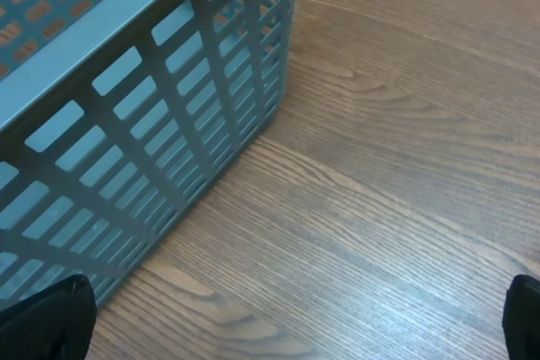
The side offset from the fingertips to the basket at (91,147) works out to ninety-nine millimetres left.
